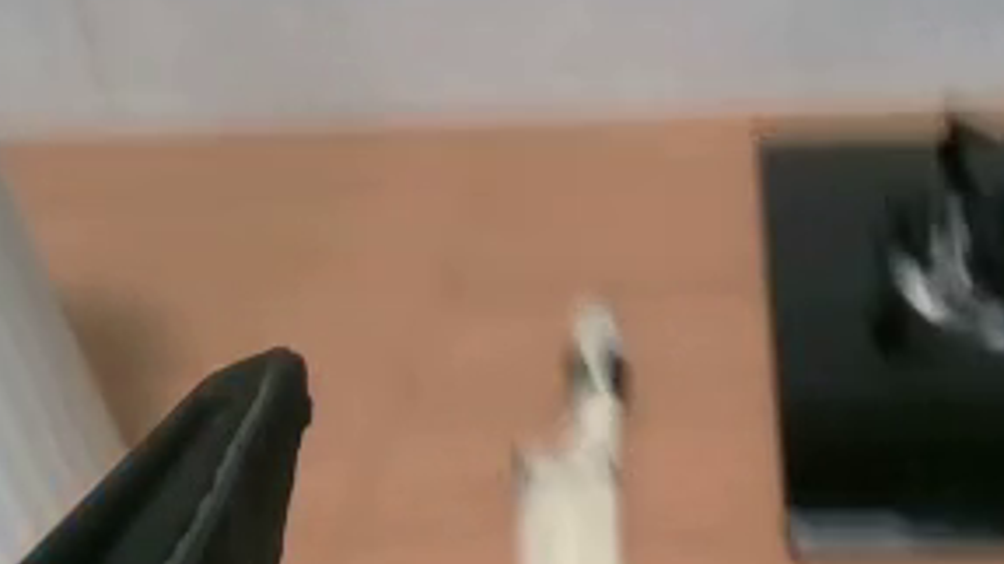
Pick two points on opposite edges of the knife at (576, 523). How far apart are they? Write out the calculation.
Physical span ≈ 4.6 cm
Opposite edges: (515, 523), (620, 524)
Span in pixels = √((620 - 515)² + (524 - 523)²) = 105 px
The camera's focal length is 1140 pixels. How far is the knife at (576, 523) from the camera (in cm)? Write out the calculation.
Distance = focal length × physical span / span in pixels = 1140 × 4.6 / 105 = 49.9 cm
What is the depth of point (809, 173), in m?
0.766
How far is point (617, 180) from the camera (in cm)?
77.1
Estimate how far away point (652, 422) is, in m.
0.563
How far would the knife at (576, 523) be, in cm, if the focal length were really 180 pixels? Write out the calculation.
Distance = focal length × physical span / span in pixels = 180 × 4.6 / 105 = 7.9 cm
